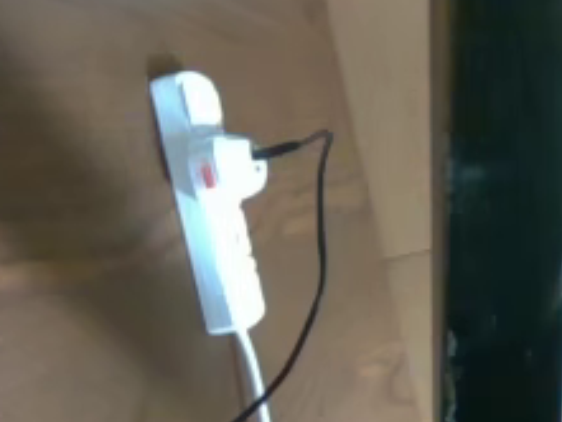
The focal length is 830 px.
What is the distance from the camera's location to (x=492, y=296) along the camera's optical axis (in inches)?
2.35

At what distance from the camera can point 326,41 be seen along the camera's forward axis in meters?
1.073

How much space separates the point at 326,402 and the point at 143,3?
41.3 centimetres

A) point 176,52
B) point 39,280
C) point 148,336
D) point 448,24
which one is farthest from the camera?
point 176,52

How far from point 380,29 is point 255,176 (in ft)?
1.520

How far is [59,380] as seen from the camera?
534mm

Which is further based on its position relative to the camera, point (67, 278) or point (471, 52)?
point (67, 278)

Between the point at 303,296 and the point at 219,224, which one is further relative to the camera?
the point at 303,296

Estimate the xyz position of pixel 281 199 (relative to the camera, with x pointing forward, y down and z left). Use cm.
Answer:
(84.9, -1.2, -0.3)

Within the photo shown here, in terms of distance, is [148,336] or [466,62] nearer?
[466,62]

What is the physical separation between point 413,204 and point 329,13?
0.897ft

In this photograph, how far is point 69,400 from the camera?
539mm

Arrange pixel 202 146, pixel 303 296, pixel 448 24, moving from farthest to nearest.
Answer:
pixel 303 296
pixel 202 146
pixel 448 24

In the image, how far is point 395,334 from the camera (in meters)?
1.061

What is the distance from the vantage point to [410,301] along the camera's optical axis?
1078mm

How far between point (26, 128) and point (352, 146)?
575mm

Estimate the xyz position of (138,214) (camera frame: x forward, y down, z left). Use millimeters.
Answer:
(639, 2, 98)

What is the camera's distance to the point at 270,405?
744 mm

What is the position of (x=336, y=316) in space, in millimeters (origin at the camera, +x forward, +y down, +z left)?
(909, 114, -62)

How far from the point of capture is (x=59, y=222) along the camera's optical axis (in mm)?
563

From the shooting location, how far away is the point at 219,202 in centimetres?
67.8

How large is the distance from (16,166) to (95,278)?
0.089 m

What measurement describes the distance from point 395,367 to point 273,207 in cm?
32.0
